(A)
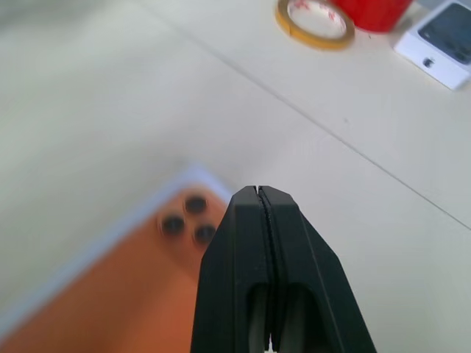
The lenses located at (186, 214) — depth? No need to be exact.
About 0.20 m
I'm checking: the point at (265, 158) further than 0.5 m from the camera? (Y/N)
N
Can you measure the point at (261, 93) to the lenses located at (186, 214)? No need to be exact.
About 0.16 m
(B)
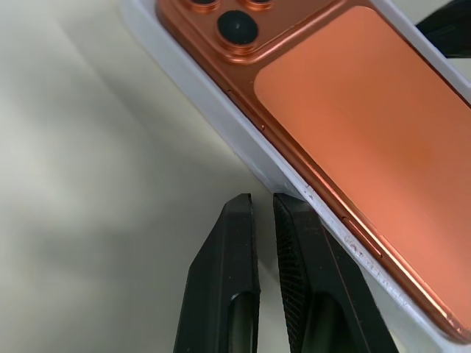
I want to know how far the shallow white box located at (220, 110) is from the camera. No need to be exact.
About 0.09 m
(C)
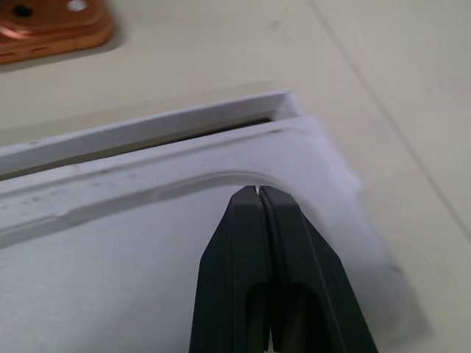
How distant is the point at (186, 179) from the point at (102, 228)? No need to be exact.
About 0.03 m
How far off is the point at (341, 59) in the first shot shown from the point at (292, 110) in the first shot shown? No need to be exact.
About 0.12 m
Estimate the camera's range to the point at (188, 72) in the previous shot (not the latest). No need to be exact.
About 0.09 m
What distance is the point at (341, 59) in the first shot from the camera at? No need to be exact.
About 0.36 m
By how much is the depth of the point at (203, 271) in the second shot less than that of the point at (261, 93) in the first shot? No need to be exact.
0.24 m
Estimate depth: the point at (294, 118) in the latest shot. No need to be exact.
About 0.13 m
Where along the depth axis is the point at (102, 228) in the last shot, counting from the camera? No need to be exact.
About 0.09 m
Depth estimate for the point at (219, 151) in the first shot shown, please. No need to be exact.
About 0.25 m
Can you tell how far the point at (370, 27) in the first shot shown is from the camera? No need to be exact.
About 0.40 m
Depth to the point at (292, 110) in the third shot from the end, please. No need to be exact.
About 0.29 m
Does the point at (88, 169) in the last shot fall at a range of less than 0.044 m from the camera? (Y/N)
N
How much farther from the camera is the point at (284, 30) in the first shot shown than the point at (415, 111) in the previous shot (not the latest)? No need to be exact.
0.27 m
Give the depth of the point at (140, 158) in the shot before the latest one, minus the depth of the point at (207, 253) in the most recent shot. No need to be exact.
0.04 m
